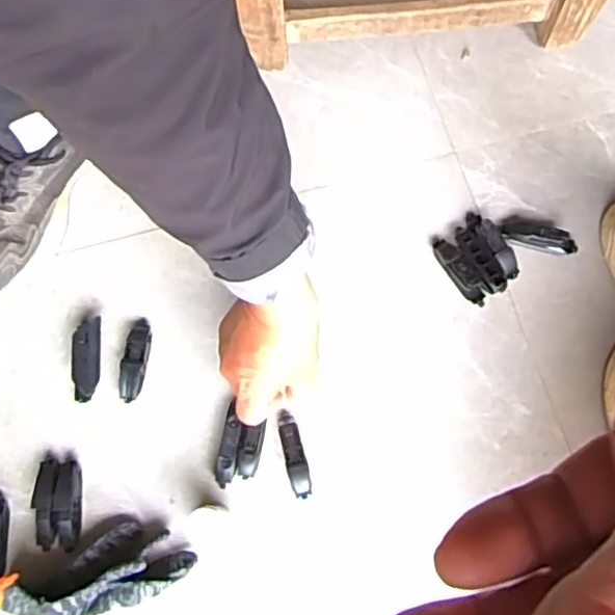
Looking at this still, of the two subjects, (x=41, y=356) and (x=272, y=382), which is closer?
(x=272, y=382)

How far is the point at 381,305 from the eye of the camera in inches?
26.27

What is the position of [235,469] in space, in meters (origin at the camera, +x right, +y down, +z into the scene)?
(-0.068, 0.152, 0.602)

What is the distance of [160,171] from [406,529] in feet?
1.318

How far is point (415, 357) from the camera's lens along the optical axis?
2.138ft

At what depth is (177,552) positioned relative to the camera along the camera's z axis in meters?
0.577

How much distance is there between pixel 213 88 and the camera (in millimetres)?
334

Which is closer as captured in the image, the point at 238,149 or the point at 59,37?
the point at 59,37

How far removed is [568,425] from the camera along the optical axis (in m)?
0.622

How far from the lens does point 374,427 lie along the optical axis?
0.631m

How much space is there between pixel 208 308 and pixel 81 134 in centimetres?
34.4

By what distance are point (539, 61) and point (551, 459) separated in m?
0.456

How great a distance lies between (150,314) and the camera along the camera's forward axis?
65.8cm

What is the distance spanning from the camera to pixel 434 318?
659mm

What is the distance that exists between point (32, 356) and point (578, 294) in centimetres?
56.7

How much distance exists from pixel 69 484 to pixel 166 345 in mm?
158

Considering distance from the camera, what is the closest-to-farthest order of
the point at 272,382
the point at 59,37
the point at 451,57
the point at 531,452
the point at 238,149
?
the point at 59,37 < the point at 238,149 < the point at 272,382 < the point at 531,452 < the point at 451,57

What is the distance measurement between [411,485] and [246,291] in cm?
26.4

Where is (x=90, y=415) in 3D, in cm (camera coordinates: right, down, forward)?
(-21.3, 10.6, 62.9)

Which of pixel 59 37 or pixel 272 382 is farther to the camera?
pixel 272 382

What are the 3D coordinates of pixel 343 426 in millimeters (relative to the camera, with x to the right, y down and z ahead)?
(35, 117, 630)

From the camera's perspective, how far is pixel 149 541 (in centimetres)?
58.1

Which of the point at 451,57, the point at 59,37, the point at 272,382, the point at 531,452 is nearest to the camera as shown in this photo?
the point at 59,37
